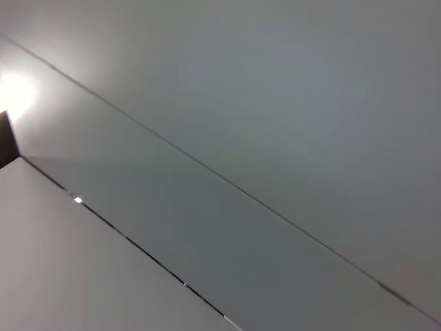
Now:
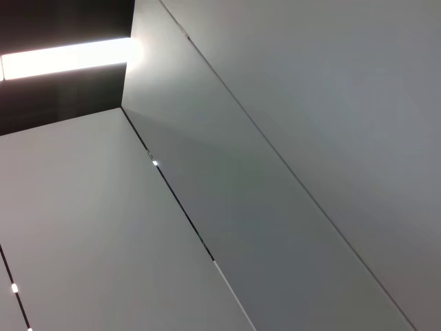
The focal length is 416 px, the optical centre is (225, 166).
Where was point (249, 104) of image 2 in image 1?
[141, 113]
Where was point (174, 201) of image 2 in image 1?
[111, 230]
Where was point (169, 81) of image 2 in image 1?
[57, 115]
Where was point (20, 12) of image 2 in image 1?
out of view
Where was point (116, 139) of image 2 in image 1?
[28, 191]
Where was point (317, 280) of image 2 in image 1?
[267, 254]
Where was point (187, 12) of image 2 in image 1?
[45, 42]
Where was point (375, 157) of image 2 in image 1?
[270, 126]
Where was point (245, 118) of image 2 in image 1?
[144, 128]
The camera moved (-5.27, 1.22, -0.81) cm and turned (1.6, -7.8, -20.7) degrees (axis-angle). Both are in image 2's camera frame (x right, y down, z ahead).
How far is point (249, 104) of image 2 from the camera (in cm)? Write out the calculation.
Same point in image 1: (141, 113)
Lens distortion: small
Corrected for the turn = (141, 113) rotated by (-1.6, 7.8, 20.7) degrees = (219, 109)
Parallax in x = 219 - 249 = -30 px
Pixels from centre = 219 - 225 = -6 px
Depth = (focal length × move right - pixels from centre × move ahead) / parallax = (416 × (-5.27) - (-6) × (-0.81)) / (-30) = (-2192.32 - 4.86) / (-30) = -2197.18 / (-30) = 73.2 cm
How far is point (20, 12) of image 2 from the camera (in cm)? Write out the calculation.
Same point in image 1: out of view, so can't triangulate
Depth ≈ 208.8 cm
